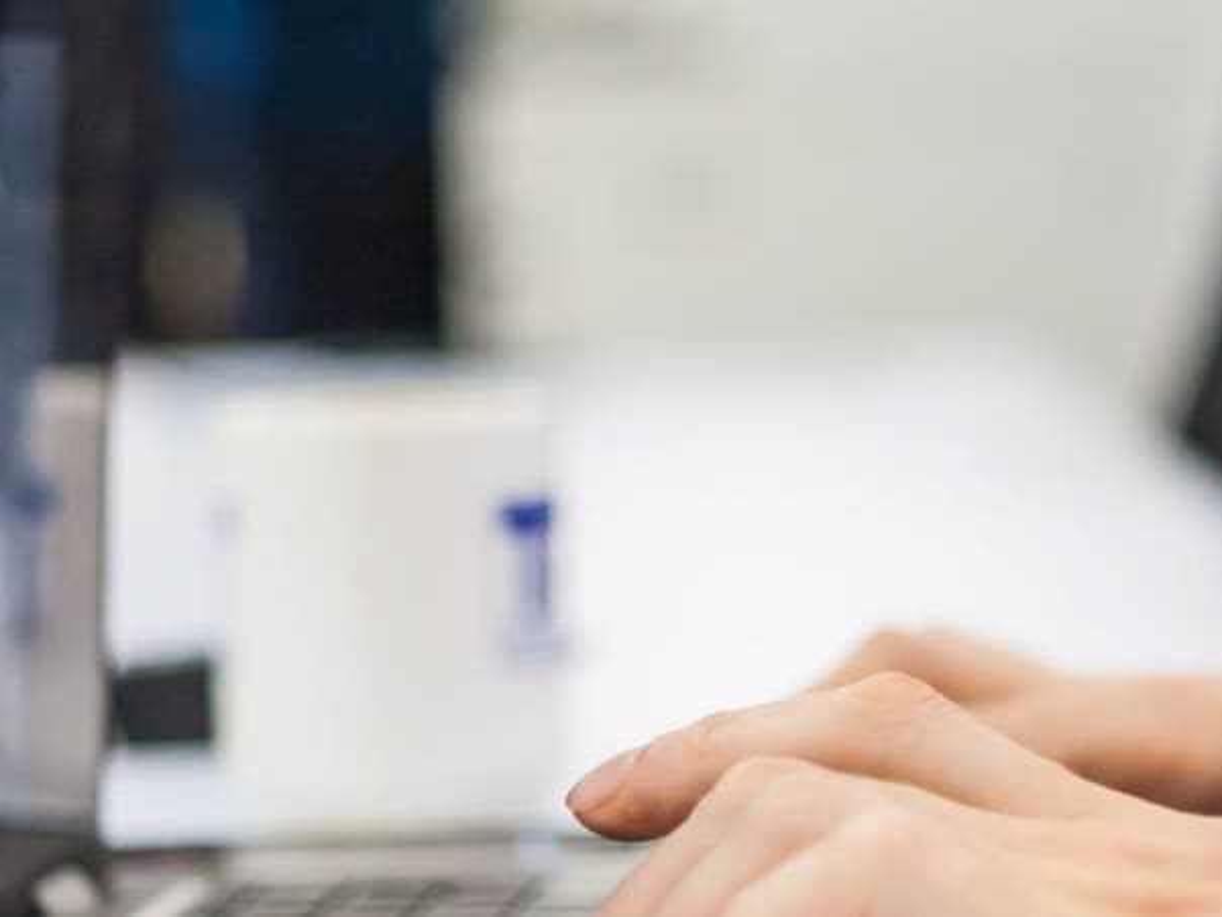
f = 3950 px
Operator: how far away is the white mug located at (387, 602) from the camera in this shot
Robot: approximately 33.3in
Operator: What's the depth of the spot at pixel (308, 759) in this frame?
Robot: approximately 33.3in
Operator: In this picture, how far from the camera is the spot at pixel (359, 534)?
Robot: approximately 33.4in
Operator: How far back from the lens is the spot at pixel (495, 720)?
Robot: approximately 33.7in
